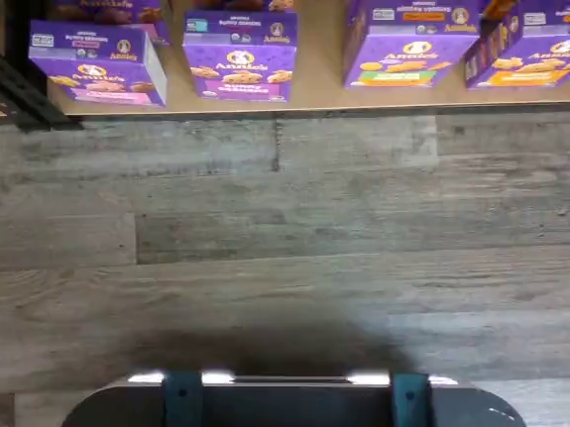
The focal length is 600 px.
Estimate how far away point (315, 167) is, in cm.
98.8
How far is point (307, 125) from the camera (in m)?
0.995
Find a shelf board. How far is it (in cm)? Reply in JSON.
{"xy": [321, 97], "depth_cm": 92.9}
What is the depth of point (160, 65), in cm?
84.9
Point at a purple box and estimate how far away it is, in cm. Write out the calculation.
Pixel: (99, 64)
Endpoints: (32, 60), (162, 67)
Apparent span = √((162 − 32)² + (67 − 60)²) = 130 px
Physical span ≈ 17.2 cm
Depth = focal length × physical span ÷ apparent span = 600 × 17.2 ÷ 130 = 79.4 cm
